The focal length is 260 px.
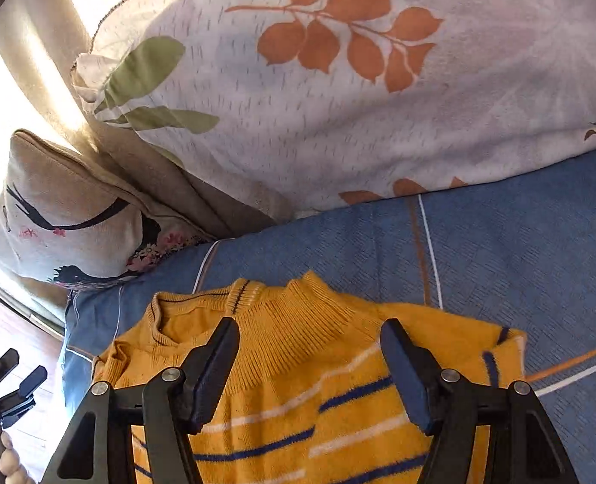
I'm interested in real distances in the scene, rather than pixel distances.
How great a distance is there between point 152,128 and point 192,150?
0.115 feet

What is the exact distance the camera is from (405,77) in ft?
0.33

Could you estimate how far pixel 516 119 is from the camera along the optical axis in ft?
0.35

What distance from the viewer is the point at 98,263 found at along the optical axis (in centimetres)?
24.4

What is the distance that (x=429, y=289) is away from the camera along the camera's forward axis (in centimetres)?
14.1

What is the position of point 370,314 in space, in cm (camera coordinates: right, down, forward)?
(3.7, 3.7, 12.8)

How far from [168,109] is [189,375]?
14.6cm

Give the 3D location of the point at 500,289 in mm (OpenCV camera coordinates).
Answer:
(116, 27, 117)

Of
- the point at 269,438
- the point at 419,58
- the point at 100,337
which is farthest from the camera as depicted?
the point at 100,337

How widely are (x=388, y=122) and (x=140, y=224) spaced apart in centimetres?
25.8

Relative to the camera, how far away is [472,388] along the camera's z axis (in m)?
0.06

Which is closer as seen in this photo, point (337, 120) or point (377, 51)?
point (377, 51)

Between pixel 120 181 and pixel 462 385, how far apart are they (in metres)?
0.30

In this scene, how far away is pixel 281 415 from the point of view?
11.8cm

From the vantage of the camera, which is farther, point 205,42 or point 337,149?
point 337,149

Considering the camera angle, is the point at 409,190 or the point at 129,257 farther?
the point at 129,257

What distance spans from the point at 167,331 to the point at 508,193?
0.30 m

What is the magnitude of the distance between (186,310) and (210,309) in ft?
0.11

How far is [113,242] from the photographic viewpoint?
0.760 feet

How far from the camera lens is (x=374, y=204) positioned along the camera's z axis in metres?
0.20

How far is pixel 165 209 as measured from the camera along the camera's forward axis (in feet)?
0.96

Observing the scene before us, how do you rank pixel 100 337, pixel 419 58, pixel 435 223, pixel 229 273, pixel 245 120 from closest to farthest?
pixel 419 58, pixel 245 120, pixel 435 223, pixel 229 273, pixel 100 337

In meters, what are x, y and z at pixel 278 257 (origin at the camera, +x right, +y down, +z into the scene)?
(-0.016, 0.013, 0.219)
